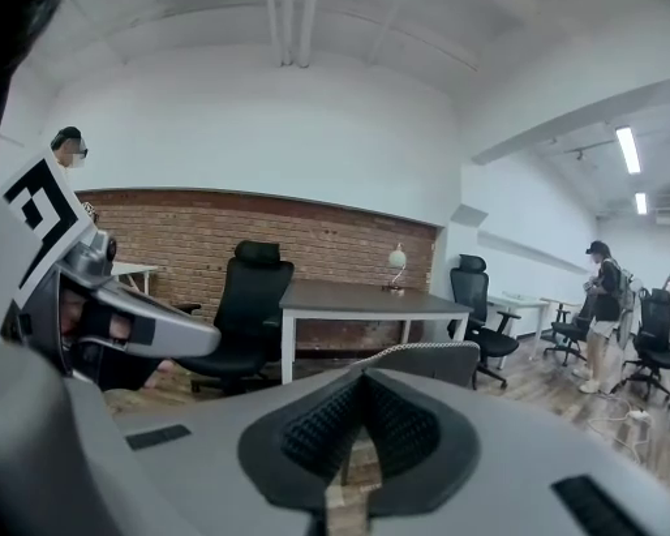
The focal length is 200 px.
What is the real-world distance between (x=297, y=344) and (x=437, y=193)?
75.16 inches

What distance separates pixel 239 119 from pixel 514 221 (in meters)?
3.11

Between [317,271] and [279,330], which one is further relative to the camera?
[317,271]

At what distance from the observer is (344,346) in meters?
1.76

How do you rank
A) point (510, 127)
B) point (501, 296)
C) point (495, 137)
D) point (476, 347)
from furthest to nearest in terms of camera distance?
point (501, 296) → point (495, 137) → point (510, 127) → point (476, 347)

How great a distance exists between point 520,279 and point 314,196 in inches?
112.88

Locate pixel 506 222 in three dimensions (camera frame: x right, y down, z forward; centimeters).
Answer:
(201.4, -56.7, 177.9)

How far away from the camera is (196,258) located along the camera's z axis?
1532mm

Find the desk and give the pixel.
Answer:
[351,296]

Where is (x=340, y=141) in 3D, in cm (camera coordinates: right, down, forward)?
(2.5, -105.7, 148.6)

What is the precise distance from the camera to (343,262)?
1707mm

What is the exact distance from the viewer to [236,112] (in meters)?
1.35

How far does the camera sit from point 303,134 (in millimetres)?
1443

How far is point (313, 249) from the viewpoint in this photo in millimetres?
1664

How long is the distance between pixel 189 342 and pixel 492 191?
8.694ft

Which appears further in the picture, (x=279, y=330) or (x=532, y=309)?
(x=532, y=309)

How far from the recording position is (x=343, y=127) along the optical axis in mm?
1477

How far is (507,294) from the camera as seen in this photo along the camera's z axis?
1.81 metres
